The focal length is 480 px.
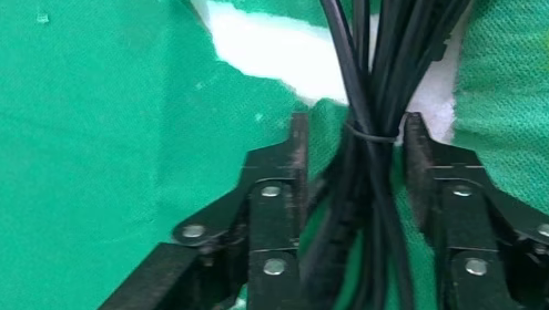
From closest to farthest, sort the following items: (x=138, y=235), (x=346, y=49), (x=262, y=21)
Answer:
(x=346, y=49)
(x=262, y=21)
(x=138, y=235)

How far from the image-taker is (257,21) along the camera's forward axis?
0.196 m

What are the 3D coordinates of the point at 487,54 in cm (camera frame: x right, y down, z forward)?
(7.7, -3.6, 16.5)

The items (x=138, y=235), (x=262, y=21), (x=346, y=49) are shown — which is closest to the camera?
(x=346, y=49)

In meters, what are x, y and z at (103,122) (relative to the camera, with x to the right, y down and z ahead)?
(-0.078, -0.016, 0.232)

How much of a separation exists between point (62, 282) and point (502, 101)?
0.742 feet

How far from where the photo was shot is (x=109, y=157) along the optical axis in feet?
0.770

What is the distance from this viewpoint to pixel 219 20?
202mm

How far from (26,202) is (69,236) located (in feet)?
0.097

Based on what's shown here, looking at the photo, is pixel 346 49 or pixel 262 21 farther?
pixel 262 21

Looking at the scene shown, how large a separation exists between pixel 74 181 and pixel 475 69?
190 millimetres

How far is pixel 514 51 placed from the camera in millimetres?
162

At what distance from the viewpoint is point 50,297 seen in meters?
0.264

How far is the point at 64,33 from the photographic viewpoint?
231mm

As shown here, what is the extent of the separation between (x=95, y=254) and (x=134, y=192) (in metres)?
0.041

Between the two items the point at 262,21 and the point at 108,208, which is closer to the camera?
the point at 262,21

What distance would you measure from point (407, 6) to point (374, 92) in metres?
0.029

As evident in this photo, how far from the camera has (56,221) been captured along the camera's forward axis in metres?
0.254

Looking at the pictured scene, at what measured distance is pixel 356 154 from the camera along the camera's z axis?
6.26 inches

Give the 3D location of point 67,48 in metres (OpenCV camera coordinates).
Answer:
(-0.095, -0.050, 0.232)

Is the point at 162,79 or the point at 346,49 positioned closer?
the point at 346,49

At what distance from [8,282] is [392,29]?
24.2cm

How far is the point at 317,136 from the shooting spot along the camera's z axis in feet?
0.640
